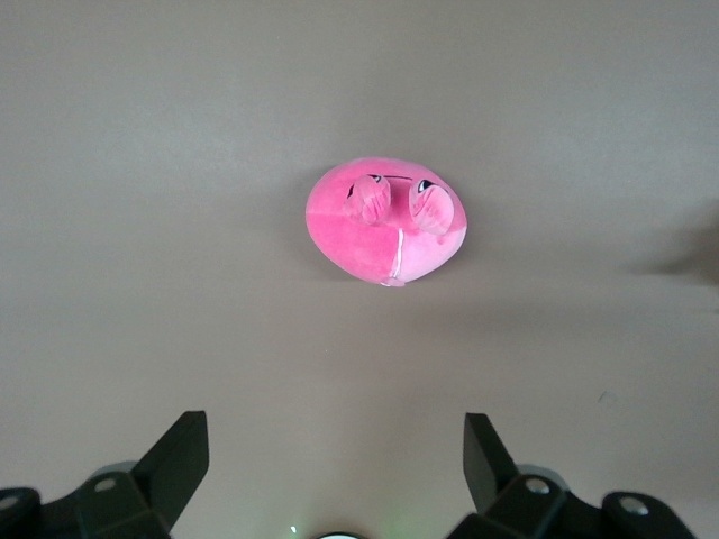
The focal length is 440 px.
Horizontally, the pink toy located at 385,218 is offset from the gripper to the right.
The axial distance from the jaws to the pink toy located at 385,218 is 30.5 centimeters.
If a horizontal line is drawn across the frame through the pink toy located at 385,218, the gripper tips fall below it.
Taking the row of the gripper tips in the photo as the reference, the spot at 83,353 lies above it.
